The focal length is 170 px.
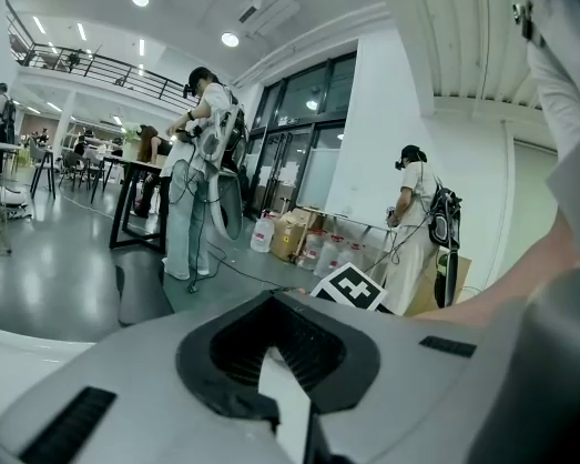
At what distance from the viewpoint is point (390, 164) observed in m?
1.986

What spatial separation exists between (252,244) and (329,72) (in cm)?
429.6

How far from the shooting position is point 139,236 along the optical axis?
1.234 meters

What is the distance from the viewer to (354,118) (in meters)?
2.288

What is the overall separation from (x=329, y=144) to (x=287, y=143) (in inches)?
45.23

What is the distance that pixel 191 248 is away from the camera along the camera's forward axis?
1.167 meters

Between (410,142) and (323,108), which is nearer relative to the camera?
(410,142)

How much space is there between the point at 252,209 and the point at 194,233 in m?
3.307

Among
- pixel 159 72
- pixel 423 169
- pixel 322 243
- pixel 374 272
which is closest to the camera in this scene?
pixel 423 169

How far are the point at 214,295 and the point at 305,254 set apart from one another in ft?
4.278

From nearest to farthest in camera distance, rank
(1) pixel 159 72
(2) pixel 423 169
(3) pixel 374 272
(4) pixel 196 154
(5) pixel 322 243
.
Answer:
(4) pixel 196 154 → (2) pixel 423 169 → (3) pixel 374 272 → (5) pixel 322 243 → (1) pixel 159 72

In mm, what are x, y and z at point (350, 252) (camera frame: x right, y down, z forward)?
(659, 227, 1790)

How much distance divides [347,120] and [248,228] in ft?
8.949

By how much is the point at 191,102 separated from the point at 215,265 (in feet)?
18.472

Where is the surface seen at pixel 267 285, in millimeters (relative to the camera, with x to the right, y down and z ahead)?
(-193, 485, 1473)

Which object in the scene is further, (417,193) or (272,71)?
(272,71)

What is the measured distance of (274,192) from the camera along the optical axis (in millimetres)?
3904

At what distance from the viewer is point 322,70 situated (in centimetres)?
313.9

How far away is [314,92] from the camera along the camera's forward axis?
329.8cm

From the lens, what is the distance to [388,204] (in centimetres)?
201.2

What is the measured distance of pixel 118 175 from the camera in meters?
3.265

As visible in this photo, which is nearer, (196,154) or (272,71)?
(196,154)

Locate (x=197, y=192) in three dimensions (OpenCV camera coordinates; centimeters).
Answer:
(-60.4, -25.2, 98.2)
